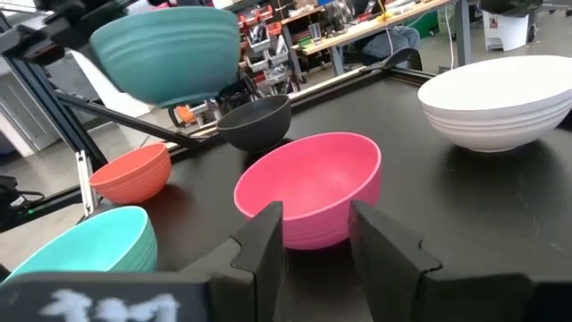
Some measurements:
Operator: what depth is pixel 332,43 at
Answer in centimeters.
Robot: 207.6 cm
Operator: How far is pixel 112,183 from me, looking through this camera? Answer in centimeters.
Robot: 47.0 cm
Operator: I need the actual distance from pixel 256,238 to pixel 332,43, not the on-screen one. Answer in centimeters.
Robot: 220.9 cm
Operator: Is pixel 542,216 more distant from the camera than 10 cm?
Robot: yes
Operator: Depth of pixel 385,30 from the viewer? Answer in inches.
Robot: 93.6 in
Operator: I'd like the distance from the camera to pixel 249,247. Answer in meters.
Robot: 0.068 m
